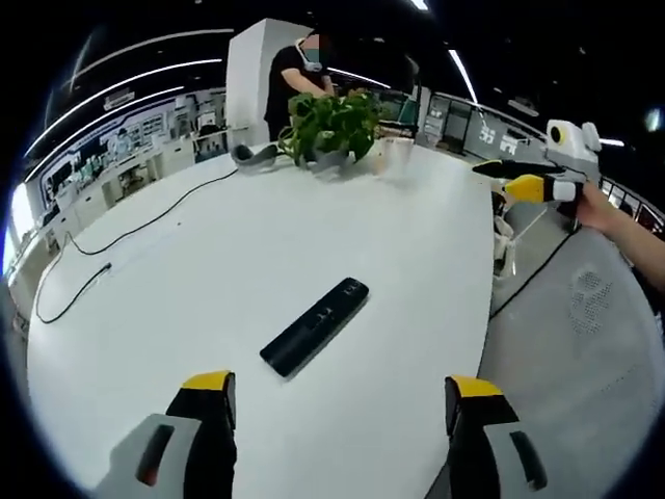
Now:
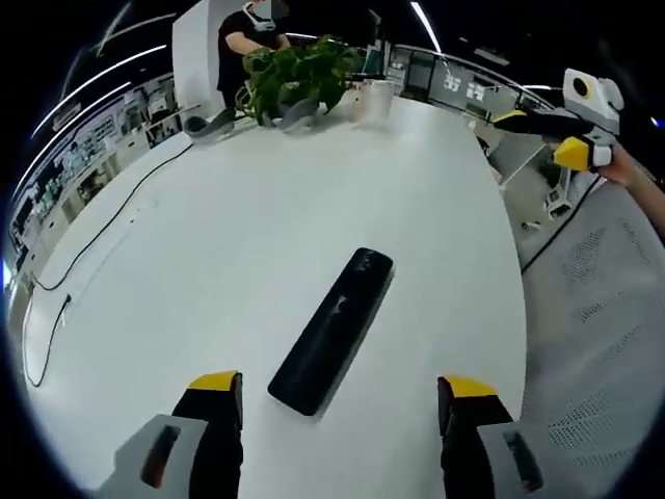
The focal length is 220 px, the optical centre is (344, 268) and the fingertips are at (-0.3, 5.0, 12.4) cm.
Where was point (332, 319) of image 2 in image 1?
[315, 320]
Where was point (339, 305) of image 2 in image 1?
[325, 313]
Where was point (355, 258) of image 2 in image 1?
[342, 284]
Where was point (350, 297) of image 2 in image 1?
[334, 310]
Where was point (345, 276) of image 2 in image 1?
[332, 294]
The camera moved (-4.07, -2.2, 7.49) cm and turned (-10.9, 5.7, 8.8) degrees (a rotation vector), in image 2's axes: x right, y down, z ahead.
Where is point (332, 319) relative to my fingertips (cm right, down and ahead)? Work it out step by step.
Match in image 1: (315, 320)
Lens distortion: small
Without the rotation = (315, 320) rotated by (10.9, -5.7, -8.8) degrees = (299, 283)
Parallax in y = 283 − 319 = -36 px
Pixels from centre = 283 − 268 = 15 px
Depth = (focal length × move down − pixels from centre × move ahead) / parallax = (220 × (-2.2) − 15 × 7.49) / (-36) = (-484 − 112.35) / (-36) = -596.35 / (-36) = 16.6 cm
Right of the camera = (x − centre x) × depth / focal length = (332 − 344) × 16.6 / 220 = -0.9 cm
Down from the camera = (y − centre y) × depth / focal length = (319 − 268) × 16.6 / 220 = 3.8 cm
Offset = (right, down, depth) − fingertips = (-0.9, 3.8, 16.6) − (-0.3, 5.0, 12.4) = (-0.6, -1.2, 4.2) cm
Would the fingertips close on that exact spot? no
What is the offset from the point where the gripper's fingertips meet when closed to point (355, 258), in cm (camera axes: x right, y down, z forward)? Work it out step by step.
Match in image 1: (342, 284)
Lens distortion: small
Without the rotation = (342, 284) rotated by (10.9, -5.7, -8.8) degrees = (319, 244)
Parallax in x = 319 − 355 = -36 px
Pixels from centre = 319 − 344 = -25 px
Depth = (focal length × move right − pixels from centre × move ahead) / parallax = (220 × (-4.07) − (-25) × 7.49) / (-36) = (-895.4 − (-187.25)) / (-36) = -708.15 / (-36) = 19.7 cm
Right of the camera = (x − centre x) × depth / focal length = (355 − 344) × 19.7 / 220 = 1.0 cm
Down from the camera = (y − centre y) × depth / focal length = (258 − 268) × 19.7 / 220 = -0.9 cm
Offset = (right, down, depth) − fingertips = (1.0, -0.9, 19.7) − (-0.3, 5.0, 12.4) = (1.3, -5.9, 7.3) cm
Would the fingertips close on that exact spot? no
